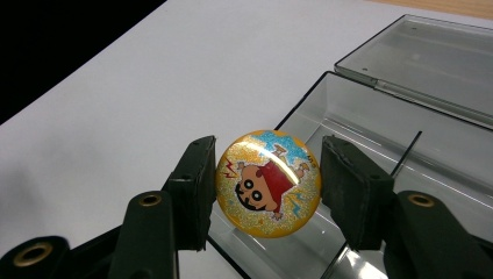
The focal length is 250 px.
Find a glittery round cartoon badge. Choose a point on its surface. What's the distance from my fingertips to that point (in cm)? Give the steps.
Where the fingertips would meet: at (266, 154), depth ≈ 11.2 cm
Glittery round cartoon badge: at (268, 172), depth ≈ 8.8 cm
Forward = object depth − fingertip depth = 8.8 − 11.2 = -2.4 cm
Right of the fingertips ≈ -0.1 cm
Down from the fingertips ≈ 0.5 cm
Straight-line distance = √(forward² + right² + down²) = √((-2.4)² + (-0.1)² + 0.5²) = 2.5 cm
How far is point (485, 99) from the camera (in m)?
0.167
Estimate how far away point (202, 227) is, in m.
0.075
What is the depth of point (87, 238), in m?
0.192
